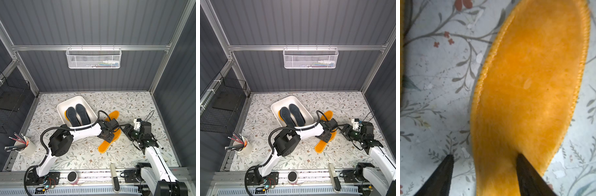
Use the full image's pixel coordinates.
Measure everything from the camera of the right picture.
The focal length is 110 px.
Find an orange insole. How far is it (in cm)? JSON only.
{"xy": [530, 84], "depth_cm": 8.0}
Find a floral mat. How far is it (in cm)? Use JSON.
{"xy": [437, 76], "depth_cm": 8.2}
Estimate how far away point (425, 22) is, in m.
0.07
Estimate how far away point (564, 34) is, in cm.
7.3
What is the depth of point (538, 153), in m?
0.09
